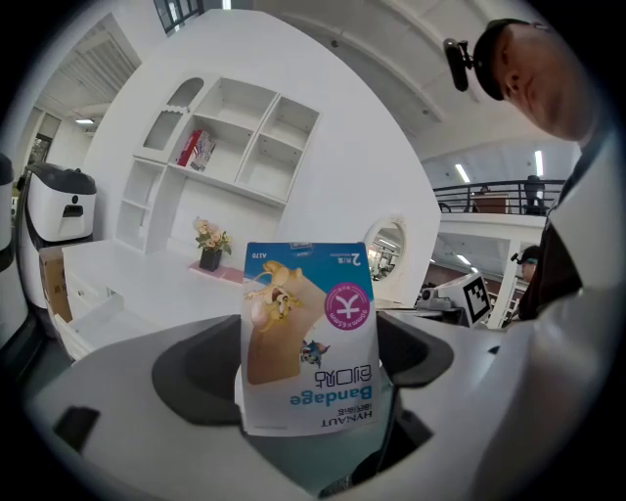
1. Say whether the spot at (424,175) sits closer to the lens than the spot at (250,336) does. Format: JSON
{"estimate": false}
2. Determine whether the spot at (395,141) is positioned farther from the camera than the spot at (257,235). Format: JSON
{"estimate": true}
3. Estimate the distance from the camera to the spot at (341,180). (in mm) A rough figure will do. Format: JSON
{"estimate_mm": 1068}
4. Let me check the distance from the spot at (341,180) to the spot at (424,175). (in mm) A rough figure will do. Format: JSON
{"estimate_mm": 1180}
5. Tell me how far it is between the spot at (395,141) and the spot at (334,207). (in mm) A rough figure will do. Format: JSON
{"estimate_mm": 1039}
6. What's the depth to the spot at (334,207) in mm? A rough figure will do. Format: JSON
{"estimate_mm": 1086}
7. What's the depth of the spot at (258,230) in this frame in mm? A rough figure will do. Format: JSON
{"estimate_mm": 949}
